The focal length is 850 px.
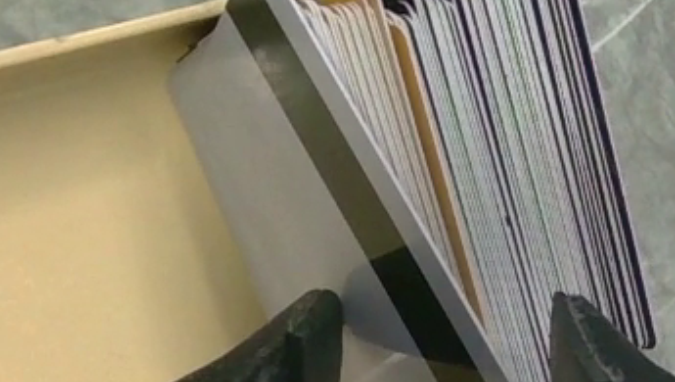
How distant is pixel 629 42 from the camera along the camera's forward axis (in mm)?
253

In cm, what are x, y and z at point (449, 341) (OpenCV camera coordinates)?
(1.9, 2.5, 14.0)

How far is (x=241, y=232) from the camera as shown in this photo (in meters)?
0.177

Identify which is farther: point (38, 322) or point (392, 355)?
point (38, 322)

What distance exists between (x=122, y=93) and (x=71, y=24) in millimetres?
17

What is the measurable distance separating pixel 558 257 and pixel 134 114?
0.298 ft

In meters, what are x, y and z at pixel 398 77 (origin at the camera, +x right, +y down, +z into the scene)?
(0.011, -0.020, 0.152)

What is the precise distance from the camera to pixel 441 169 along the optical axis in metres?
0.155

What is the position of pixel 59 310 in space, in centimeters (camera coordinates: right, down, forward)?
(-5.3, 2.4, 17.7)

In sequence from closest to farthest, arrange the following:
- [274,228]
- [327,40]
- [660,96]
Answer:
[327,40] < [274,228] < [660,96]

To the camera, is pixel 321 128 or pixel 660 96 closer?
pixel 321 128

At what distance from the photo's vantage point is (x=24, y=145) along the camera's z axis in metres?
0.172

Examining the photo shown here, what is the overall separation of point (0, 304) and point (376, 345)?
0.073 metres

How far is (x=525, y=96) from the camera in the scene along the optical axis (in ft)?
0.540

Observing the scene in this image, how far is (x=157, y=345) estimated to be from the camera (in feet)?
0.606

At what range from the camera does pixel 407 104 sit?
15.4cm

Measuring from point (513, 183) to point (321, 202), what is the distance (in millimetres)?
39

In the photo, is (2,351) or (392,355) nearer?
(392,355)

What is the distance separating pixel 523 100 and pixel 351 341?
5.7 centimetres

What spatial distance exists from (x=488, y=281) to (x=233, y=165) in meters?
0.054

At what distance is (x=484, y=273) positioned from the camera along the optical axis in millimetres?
161

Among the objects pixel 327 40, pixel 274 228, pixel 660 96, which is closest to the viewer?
pixel 327 40

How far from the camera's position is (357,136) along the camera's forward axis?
0.139 m
